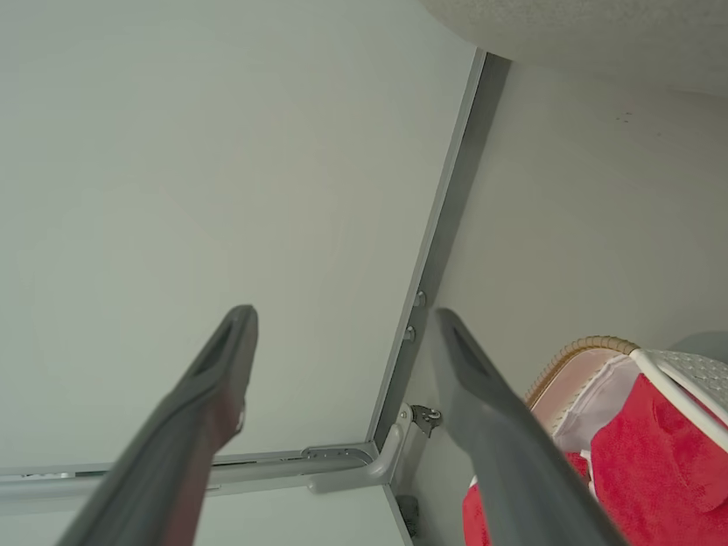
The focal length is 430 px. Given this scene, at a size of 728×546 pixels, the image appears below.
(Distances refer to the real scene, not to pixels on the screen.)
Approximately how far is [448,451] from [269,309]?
0.447 m

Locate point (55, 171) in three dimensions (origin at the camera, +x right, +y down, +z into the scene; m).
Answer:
(-0.449, -0.149, 0.585)

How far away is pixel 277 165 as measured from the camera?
2.236ft

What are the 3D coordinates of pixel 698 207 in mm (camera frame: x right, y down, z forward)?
(336, -65, 454)

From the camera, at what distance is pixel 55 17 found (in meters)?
0.510

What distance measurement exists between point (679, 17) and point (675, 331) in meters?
0.376

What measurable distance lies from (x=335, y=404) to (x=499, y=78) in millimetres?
725

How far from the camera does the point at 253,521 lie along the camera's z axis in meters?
0.782

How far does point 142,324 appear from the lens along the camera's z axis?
0.732 meters

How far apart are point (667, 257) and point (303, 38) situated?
535 millimetres

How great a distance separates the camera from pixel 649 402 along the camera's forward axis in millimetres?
369

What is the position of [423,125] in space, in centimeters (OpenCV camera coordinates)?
(9.6, -24.2, 72.2)

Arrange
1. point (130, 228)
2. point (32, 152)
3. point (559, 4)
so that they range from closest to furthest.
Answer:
1. point (559, 4)
2. point (32, 152)
3. point (130, 228)

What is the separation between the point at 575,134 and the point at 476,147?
0.744ft

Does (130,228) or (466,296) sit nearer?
(130,228)

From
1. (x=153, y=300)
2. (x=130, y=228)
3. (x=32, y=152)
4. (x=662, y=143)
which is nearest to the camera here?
(x=662, y=143)

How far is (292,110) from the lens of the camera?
0.651 m

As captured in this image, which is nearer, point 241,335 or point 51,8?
point 241,335

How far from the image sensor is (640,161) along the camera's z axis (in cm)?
51.6

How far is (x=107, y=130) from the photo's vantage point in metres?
0.585

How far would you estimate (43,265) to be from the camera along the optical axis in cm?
63.5

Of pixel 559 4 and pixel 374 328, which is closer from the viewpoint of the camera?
pixel 559 4

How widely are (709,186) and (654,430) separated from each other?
250 mm
